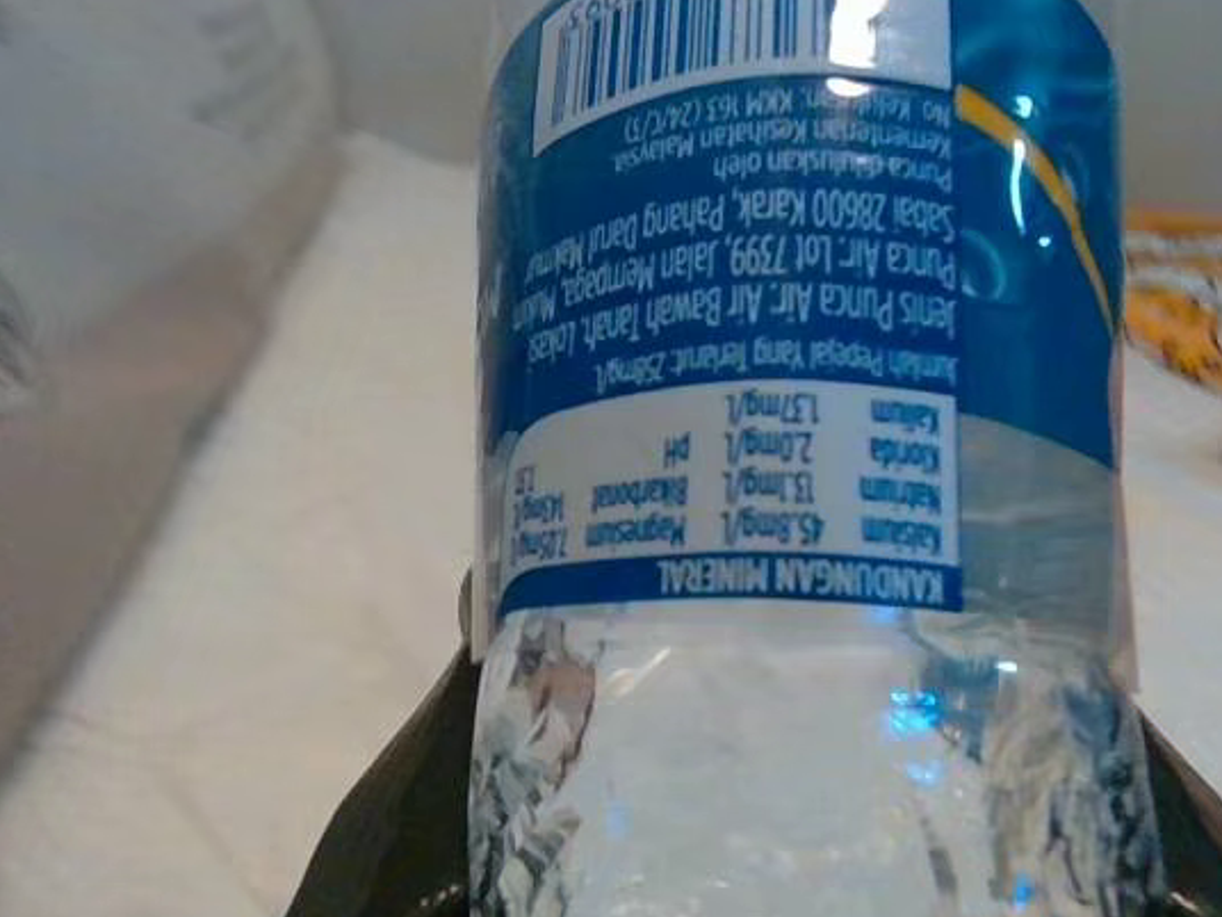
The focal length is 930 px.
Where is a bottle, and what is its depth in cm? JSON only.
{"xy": [894, 539], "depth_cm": 6.1}
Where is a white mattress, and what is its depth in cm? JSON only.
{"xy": [283, 626], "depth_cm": 36.0}
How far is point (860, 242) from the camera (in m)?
0.063
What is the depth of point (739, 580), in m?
0.062
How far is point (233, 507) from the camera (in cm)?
42.5
